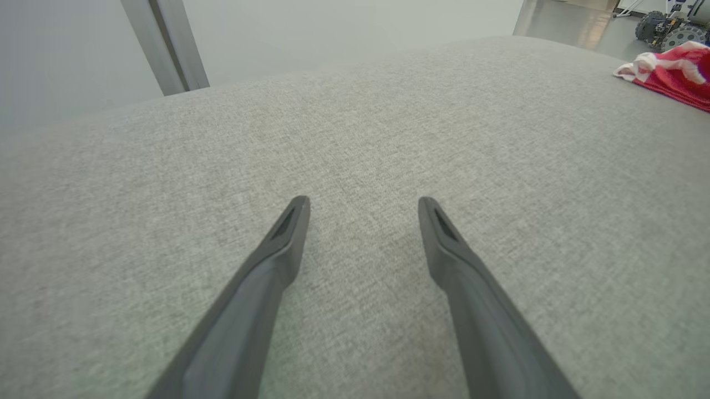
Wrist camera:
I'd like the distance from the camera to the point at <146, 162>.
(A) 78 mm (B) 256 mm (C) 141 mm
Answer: (C) 141 mm
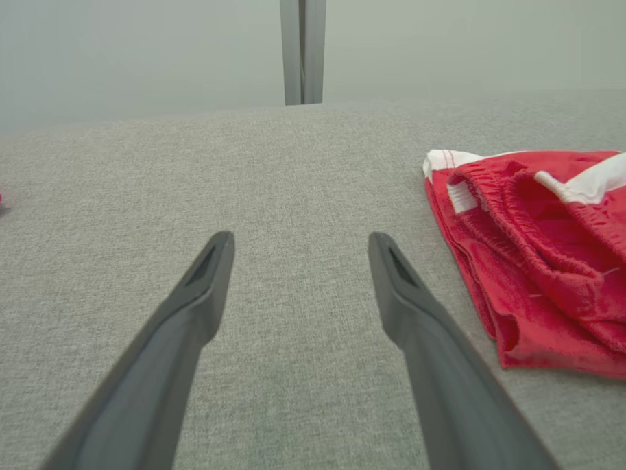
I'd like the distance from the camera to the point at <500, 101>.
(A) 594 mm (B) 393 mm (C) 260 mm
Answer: (B) 393 mm
